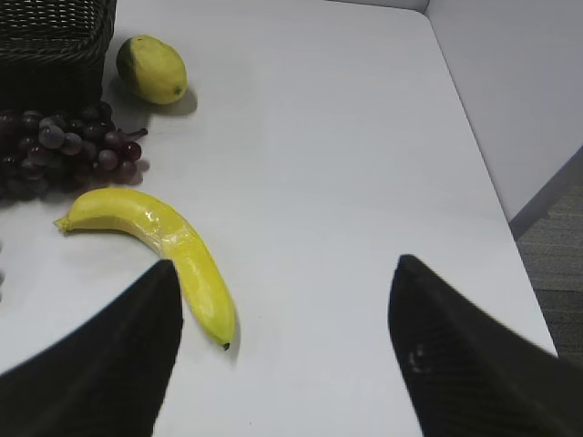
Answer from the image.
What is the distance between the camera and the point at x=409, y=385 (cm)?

It's 10.9 centimeters away.

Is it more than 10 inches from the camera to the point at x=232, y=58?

yes

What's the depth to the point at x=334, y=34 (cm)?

61.5 centimeters, roughly.

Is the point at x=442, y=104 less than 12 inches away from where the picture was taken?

no

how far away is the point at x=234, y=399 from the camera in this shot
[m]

0.307 meters, roughly.

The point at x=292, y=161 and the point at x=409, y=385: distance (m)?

Just about 0.359 meters.

